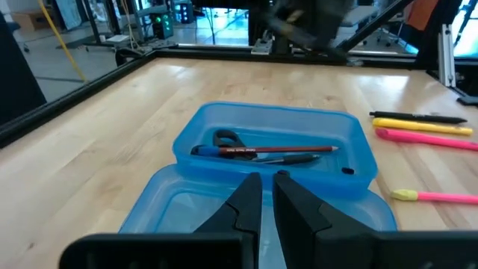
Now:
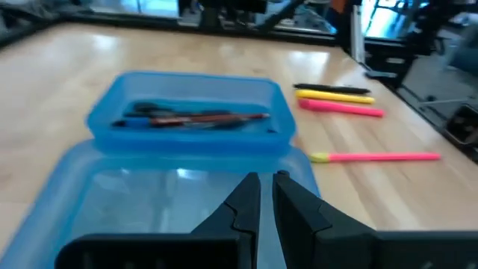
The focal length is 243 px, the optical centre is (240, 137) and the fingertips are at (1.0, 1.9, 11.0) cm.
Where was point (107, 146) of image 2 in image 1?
[186, 171]
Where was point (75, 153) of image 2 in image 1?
[161, 175]
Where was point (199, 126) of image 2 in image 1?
[267, 161]
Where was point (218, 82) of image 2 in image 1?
[292, 112]
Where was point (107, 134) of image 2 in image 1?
[187, 160]
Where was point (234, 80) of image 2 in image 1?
[309, 110]
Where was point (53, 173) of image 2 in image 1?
[143, 190]
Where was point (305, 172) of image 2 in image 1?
[386, 220]
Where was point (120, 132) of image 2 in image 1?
[196, 159]
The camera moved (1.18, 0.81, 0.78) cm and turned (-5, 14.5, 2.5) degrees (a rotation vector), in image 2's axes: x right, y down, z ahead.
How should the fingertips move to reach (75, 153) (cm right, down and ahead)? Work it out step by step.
In image 1: (161, 175)
Lens distortion: small, but there's too little parallax to triangulate reliably
Depth ~ 23.2 cm
Right of the camera ~ -16.0 cm
Down from the camera ~ 1.6 cm
From the fingertips = (right, down, depth) - fingertips = (-16.0, 1.6, 23.2) - (1.0, 1.9, 11.0) = (-17.0, -0.3, 12.2) cm
Between the fingers? no
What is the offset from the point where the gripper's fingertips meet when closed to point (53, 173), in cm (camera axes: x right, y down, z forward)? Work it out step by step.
In image 1: (143, 190)
Lens distortion: small, but there's too little parallax to triangulate reliably
Depth ~ 21.5 cm
Right of the camera ~ -16.8 cm
Down from the camera ~ 3.3 cm
From the fingertips = (right, down, depth) - fingertips = (-16.8, 3.3, 21.5) - (1.0, 1.9, 11.0) = (-17.8, 1.4, 10.5) cm
Between the fingers? no
